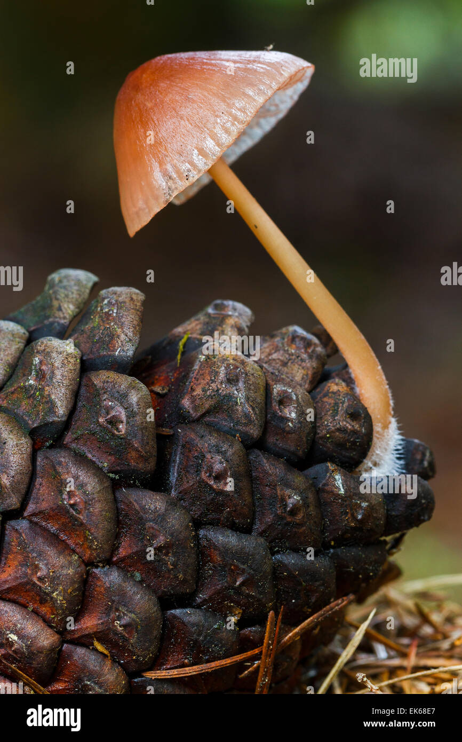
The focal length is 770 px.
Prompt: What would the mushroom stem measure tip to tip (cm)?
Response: 4.8 cm.

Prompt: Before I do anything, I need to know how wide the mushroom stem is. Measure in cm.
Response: 0.3 cm.

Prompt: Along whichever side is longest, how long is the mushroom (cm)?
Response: 5.9 cm.

